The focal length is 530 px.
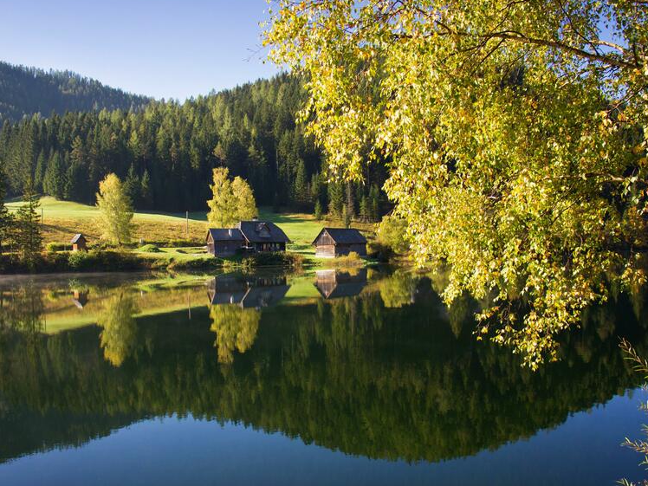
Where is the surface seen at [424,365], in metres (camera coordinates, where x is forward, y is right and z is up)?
(21.79, 4.07, -5.00)

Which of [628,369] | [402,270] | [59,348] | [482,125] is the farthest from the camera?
[402,270]

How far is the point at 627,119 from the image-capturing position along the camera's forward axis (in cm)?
744

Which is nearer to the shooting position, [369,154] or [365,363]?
[369,154]

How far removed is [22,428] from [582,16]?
59.8 feet

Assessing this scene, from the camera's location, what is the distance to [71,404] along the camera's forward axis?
18007mm

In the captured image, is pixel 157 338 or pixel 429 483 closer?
pixel 429 483

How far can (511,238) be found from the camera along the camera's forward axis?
9288 millimetres

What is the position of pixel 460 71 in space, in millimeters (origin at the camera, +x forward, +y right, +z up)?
(8490, 2138, 2702)

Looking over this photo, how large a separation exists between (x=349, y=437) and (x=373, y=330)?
14.0 metres

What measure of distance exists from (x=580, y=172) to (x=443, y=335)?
19.8 metres

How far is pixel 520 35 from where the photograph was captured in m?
8.38

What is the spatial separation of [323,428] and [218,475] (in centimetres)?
376

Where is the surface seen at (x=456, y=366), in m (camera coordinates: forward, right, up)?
(21.51, 5.32, -4.95)

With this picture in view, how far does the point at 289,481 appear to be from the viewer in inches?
503

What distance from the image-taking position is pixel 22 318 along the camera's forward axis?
34446 millimetres

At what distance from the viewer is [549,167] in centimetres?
847

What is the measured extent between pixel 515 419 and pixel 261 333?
1540cm

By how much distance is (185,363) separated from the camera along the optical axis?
22526 mm

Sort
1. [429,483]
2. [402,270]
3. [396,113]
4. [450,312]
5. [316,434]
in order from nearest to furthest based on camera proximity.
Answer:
[396,113] → [429,483] → [316,434] → [450,312] → [402,270]

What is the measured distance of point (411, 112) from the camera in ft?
25.2

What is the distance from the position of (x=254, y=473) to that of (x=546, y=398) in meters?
10.4

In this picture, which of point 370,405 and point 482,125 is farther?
point 370,405
